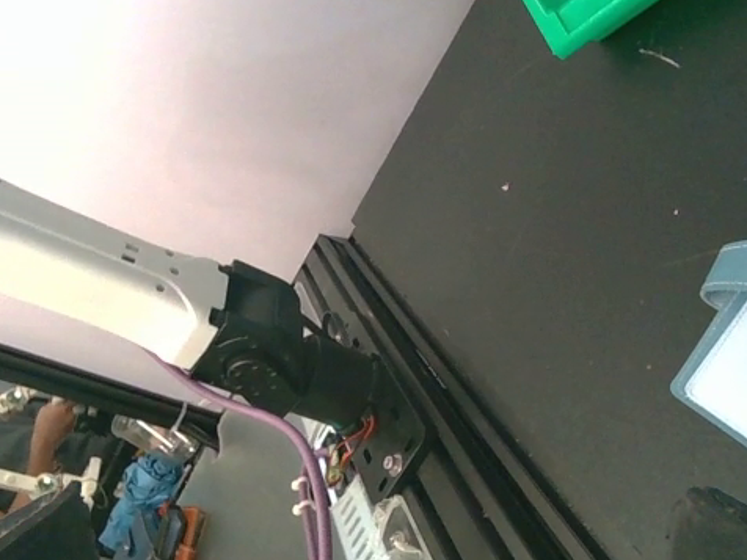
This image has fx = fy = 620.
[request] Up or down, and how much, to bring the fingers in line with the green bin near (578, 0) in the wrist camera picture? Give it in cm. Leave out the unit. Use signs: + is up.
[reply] +7.8
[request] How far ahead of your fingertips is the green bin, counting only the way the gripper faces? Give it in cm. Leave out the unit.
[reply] 35.8
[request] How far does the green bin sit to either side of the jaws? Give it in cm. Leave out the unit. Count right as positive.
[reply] +12.5
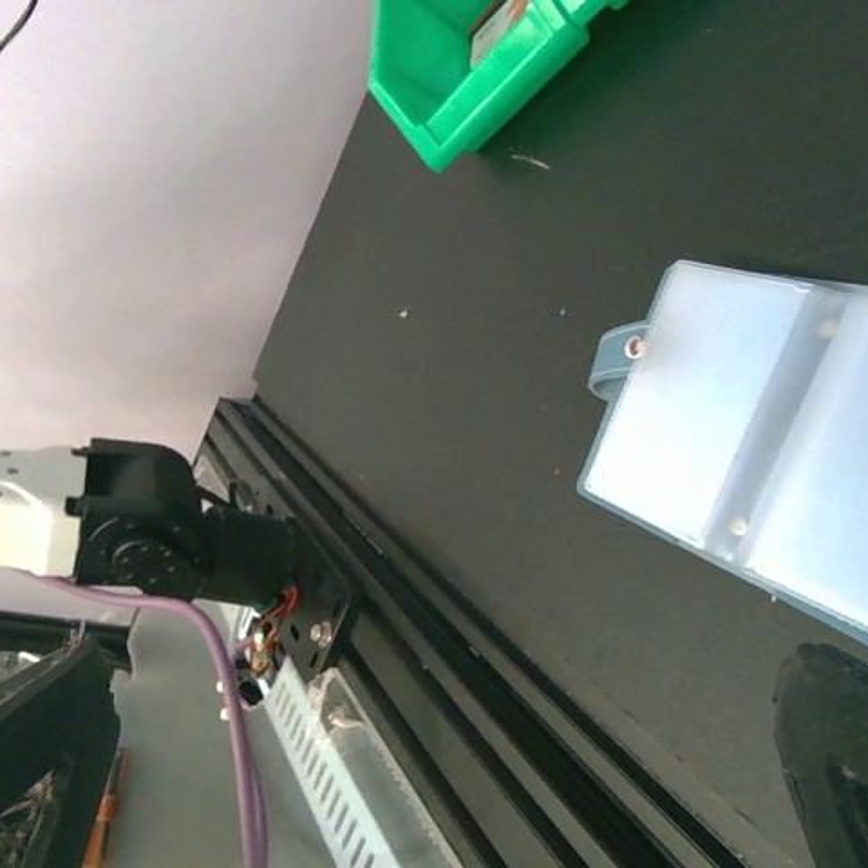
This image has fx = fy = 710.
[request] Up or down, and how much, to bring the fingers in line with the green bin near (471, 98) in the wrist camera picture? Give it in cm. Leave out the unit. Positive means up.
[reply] +6.9
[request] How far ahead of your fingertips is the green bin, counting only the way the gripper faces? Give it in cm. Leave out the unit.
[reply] 38.4
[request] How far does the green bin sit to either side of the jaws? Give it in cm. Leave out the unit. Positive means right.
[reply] +1.7
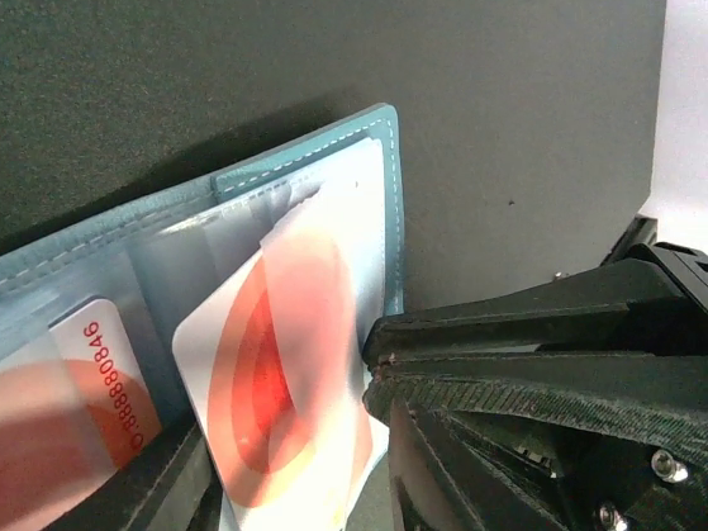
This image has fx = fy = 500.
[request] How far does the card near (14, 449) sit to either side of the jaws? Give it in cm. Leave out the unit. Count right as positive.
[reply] -4.2
